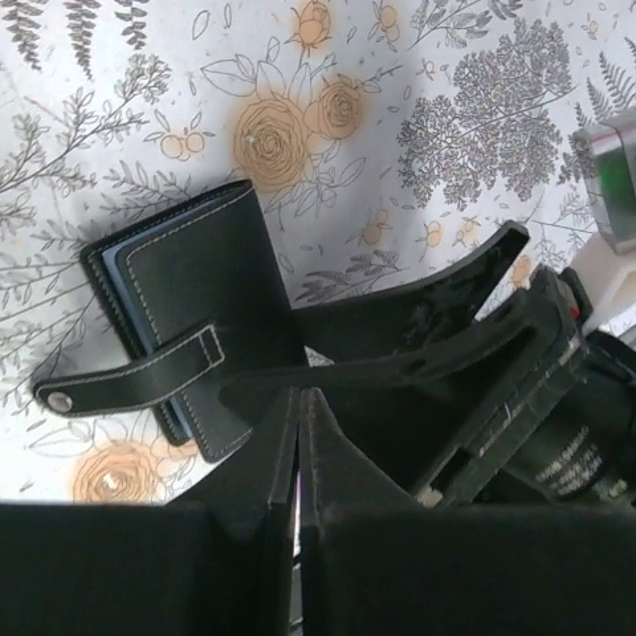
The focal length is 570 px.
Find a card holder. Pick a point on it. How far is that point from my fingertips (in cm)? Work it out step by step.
Where the fingertips would meet: pixel (300, 396), depth ≈ 14.9 cm
Card holder: pixel (183, 270), depth ≈ 22.0 cm
Ahead = object depth - fingertip depth = 22.0 - 14.9 = 7.1 cm
Right of the fingertips ≈ -4.6 cm
Down from the fingertips ≈ -3.9 cm
Distance = √(ahead² + right² + down²) = √(7.1² + (-4.6)² + (-3.9)²) = 9.3 cm
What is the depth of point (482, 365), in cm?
17.6
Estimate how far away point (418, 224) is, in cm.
32.8
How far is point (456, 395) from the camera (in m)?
0.180
